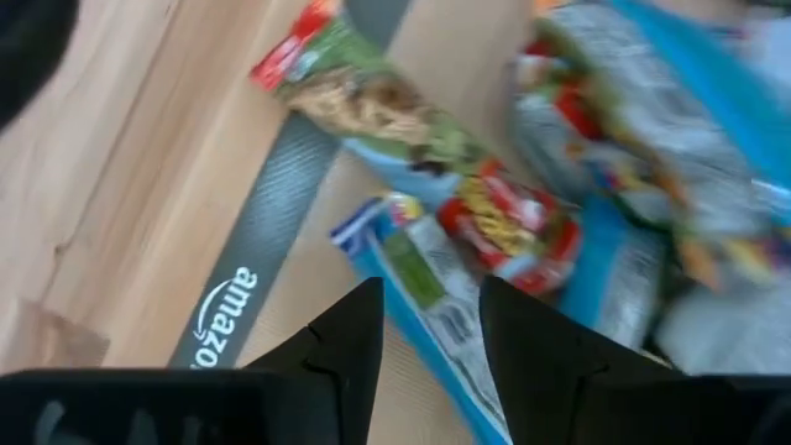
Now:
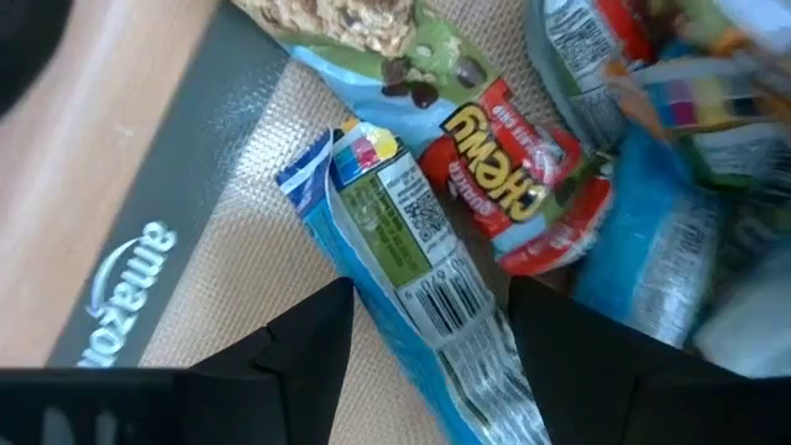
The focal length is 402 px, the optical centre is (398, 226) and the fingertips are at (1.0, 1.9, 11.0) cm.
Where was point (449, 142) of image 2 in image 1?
[457, 202]
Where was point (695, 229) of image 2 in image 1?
[642, 259]
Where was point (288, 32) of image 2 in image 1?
[340, 131]
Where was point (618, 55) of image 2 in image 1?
[575, 137]
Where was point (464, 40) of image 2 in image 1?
[466, 132]
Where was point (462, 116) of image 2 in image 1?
[467, 184]
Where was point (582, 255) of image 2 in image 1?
[562, 279]
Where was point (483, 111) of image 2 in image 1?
[482, 180]
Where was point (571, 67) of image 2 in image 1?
[544, 145]
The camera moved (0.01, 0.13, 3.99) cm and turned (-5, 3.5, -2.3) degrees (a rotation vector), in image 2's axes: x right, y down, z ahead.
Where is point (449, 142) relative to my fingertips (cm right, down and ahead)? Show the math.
Match in image 1: (457, 202)
Lens distortion: small
With the camera's turn undone = (457, 202) rotated by (5, -3.5, 2.3) degrees = (434, 169)
Disparity in y = 169 - 142 = 27 px
Pixels from centre = 169 - 226 = -57 px
Depth = (focal length * move down - pixels from centre * move ahead) / disparity = (402 * 0.13 - (-57) * 3.99) / 27 = (52.26 - (-227.43)) / 27 = 279.69 / 27 = 10.4 cm
Right of the camera = (x - centre x) * depth / focal length = (449 - 398) * 10.4 / 402 = 1.3 cm
Down from the camera = (y - centre y) * depth / focal length = (142 - 226) * 10.4 / 402 = -2.2 cm
Offset = (right, down, depth) - fingertips = (1.3, -2.2, 10.4) - (1.0, 1.9, 11.0) = (0.3, -4.1, -0.6) cm
Would the fingertips close on that exact spot? no
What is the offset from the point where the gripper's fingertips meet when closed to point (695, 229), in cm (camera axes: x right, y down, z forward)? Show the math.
Match in image 1: (642, 259)
Lens distortion: small
With the camera's turn undone = (642, 259) rotated by (5, -3.5, 2.3) degrees = (608, 232)
Disparity in x = 608 - 695 = -87 px
Pixels from centre = 608 - 398 = 210 px
Depth = (focal length * move right - pixels from centre * move ahead) / disparity = (402 * 0.01 - 210 * 3.99) / (-87) = (4.02 - 837.9) / (-87) = -833.88 / (-87) = 9.6 cm
Right of the camera = (x - centre x) * depth / focal length = (695 - 398) * 9.6 / 402 = 7.1 cm
Down from the camera = (y - centre y) * depth / focal length = (229 - 226) * 9.6 / 402 = 0.1 cm
Offset = (right, down, depth) - fingertips = (7.1, 0.1, 9.6) - (1.0, 1.9, 11.0) = (6.1, -1.8, -1.4) cm
Would the fingertips close on that exact spot? no
